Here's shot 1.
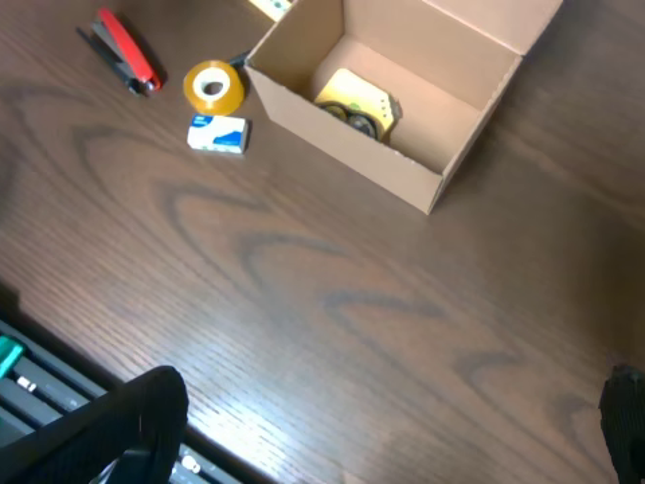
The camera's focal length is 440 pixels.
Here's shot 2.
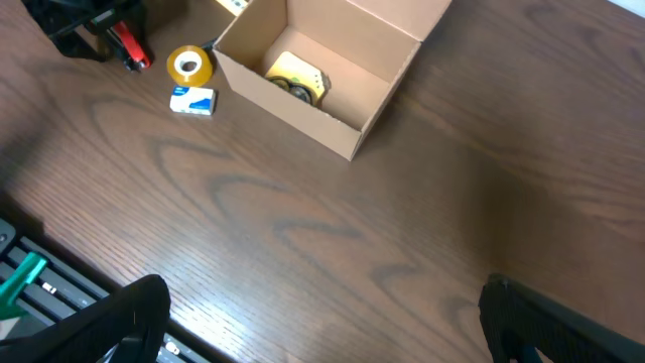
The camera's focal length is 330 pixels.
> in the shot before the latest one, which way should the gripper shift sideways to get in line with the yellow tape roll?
left
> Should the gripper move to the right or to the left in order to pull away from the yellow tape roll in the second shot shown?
right
